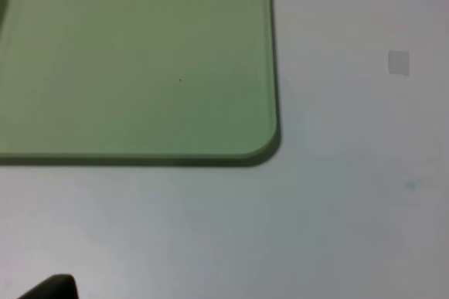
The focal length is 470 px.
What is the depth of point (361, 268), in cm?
36.6
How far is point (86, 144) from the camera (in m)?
0.40
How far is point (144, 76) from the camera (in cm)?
44.0
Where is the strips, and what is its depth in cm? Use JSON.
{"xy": [399, 62], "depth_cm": 46.8}
